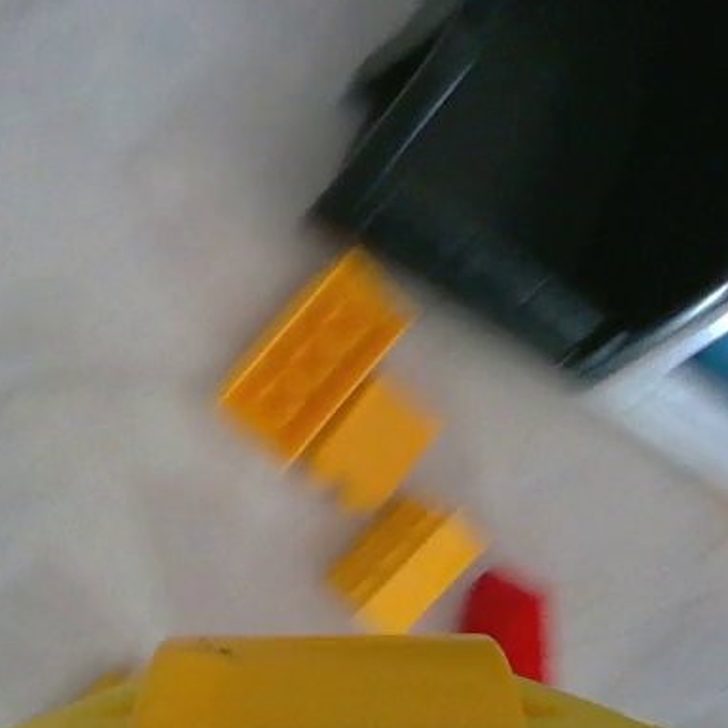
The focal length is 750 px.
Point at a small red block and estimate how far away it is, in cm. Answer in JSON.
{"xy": [507, 609], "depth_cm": 27.7}
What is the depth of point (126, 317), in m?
0.237
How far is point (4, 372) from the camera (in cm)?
22.6
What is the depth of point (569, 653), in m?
0.324
